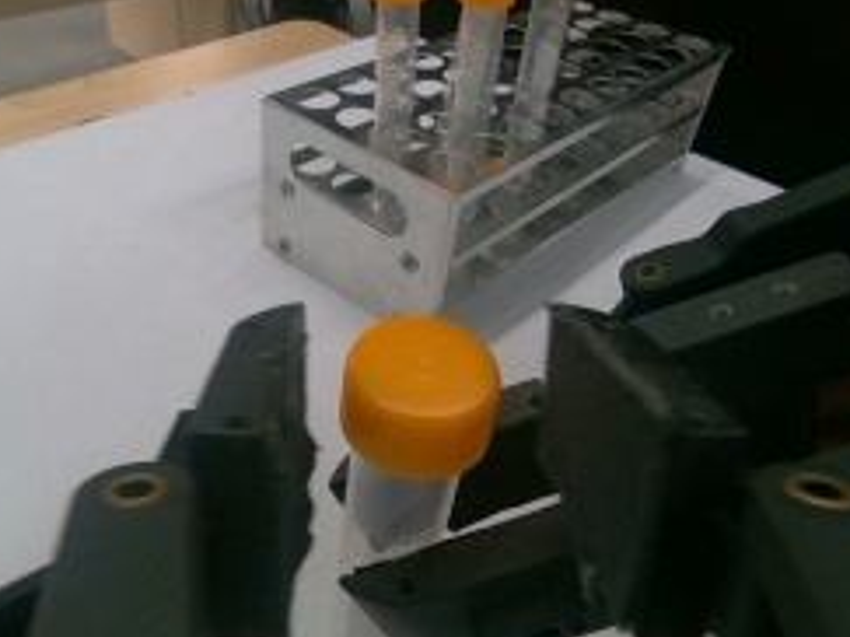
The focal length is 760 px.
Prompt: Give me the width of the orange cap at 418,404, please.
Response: 18 millimeters

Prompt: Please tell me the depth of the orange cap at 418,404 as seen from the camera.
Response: 89 millimeters

